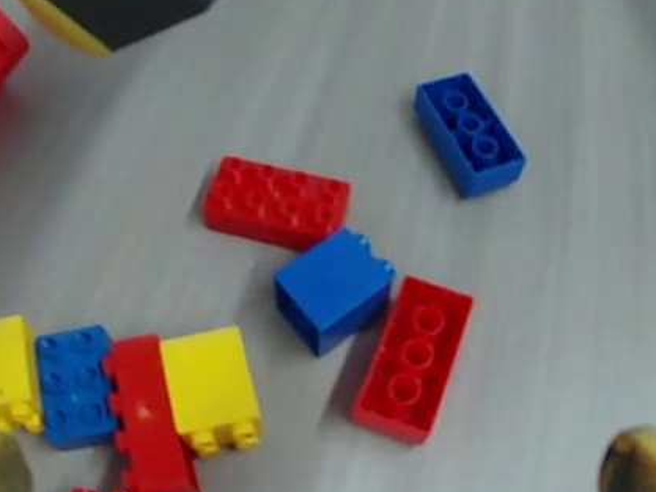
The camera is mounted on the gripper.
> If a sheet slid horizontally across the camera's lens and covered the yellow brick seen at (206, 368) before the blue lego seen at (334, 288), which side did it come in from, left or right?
Left
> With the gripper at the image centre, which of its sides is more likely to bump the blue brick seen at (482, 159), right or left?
Right
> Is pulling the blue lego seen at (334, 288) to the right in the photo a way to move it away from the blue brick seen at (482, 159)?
No
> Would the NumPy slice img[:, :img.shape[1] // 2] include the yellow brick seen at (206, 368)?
Yes
